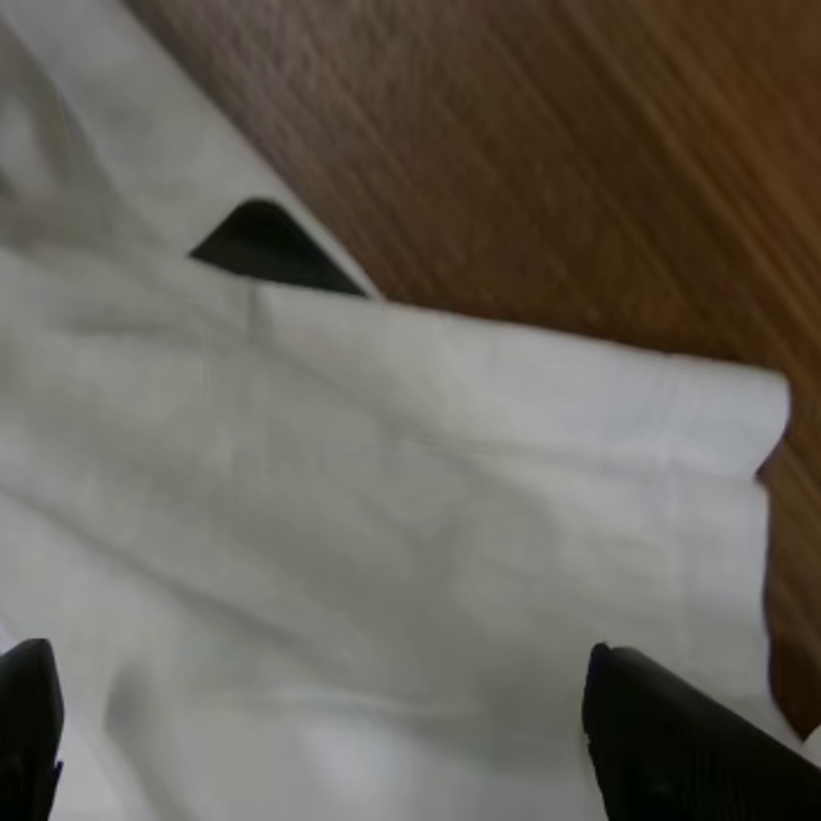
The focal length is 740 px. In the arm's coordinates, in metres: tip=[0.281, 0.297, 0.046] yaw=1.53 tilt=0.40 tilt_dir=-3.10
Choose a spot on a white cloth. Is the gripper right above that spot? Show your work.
White cloth: at (324, 505)
Where the gripper would land: (349, 577)
Offset right in the image: about -0.006 m
Offset up in the image: about 0.014 m
Image right, in the arm's axes = (cos(yaw), sin(yaw)) = (cos(1.53), sin(1.53)) = (0.041, 0.999)
Image up, in the arm's axes = (-sin(yaw), cos(yaw)) = (-0.999, 0.041)
Move = offset right * image right + offset up * image up = -0.006 * (0.041, 0.999) + 0.014 * (-0.999, 0.041) = (-0.014, -0.005) m
Target = tip + move = (0.281, 0.297) + (-0.014, -0.005) = (0.267, 0.292) m
Distance to move = sqrt((-0.014)^2 + (-0.005)^2) = 0.015 m
Lined up (within 0.02 m)? 0.015 < 0.02, so yes
